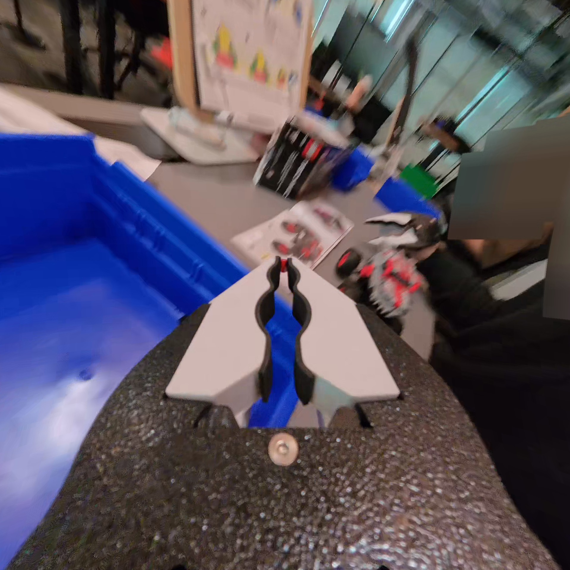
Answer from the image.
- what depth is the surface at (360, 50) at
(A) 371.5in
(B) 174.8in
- (B)
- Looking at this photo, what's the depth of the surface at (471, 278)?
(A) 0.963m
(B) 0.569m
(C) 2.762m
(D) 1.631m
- (B)
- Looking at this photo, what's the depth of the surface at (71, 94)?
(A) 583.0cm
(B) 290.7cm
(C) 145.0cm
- (C)
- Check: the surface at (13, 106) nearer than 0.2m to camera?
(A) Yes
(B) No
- (B)
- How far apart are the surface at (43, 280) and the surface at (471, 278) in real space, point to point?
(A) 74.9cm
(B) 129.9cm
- (A)
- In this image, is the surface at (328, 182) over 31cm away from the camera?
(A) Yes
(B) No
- (A)
